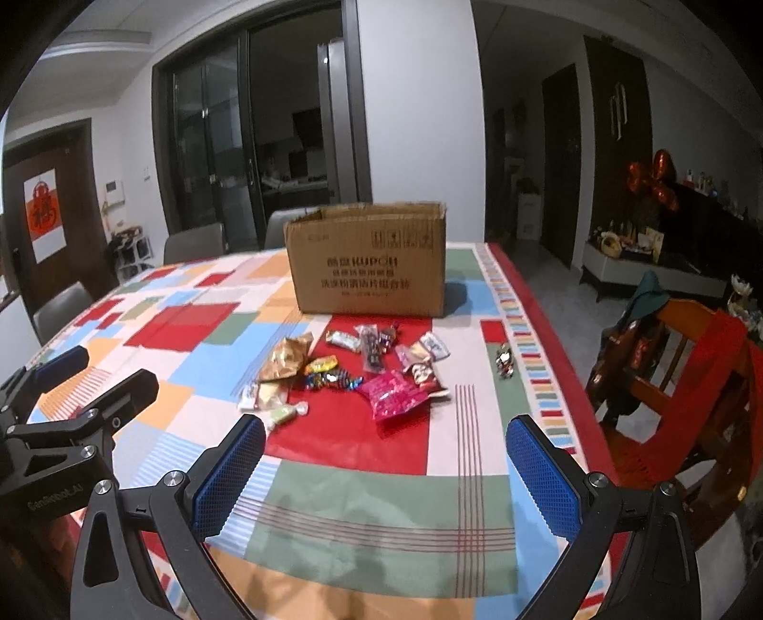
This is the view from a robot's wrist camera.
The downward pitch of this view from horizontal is 29 deg.
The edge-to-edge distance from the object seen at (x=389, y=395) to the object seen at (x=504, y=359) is 3.9 in.
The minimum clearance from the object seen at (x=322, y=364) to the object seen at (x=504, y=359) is 7.4 in.
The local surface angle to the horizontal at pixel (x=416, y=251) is 89 deg.
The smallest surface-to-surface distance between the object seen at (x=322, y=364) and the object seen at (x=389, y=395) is 1.9 in.
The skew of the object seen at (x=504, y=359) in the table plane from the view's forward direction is 15 deg.
